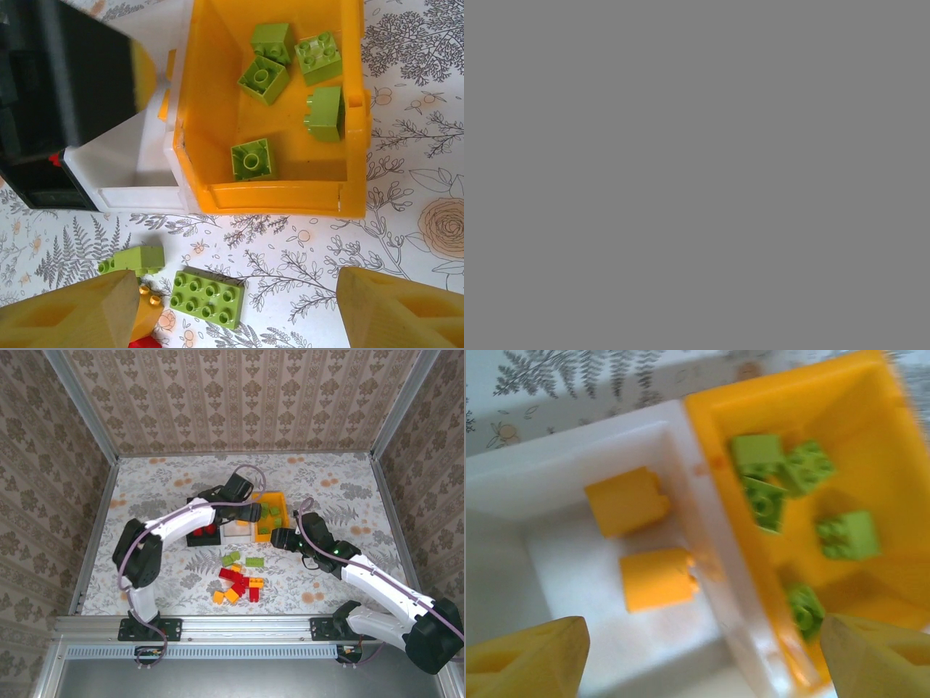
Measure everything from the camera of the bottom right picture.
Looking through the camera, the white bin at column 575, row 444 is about 12.0 centimeters away.
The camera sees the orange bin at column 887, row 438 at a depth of 16.1 centimeters.
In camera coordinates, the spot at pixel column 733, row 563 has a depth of 12.6 centimeters.
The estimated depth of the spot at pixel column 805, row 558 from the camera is 21.2 centimeters.
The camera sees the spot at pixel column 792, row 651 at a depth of 12.4 centimeters.
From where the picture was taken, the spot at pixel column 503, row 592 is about 13.6 centimeters away.
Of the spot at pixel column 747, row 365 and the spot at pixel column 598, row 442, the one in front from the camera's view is the spot at pixel column 598, row 442.
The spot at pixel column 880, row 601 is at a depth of 20.1 centimeters.
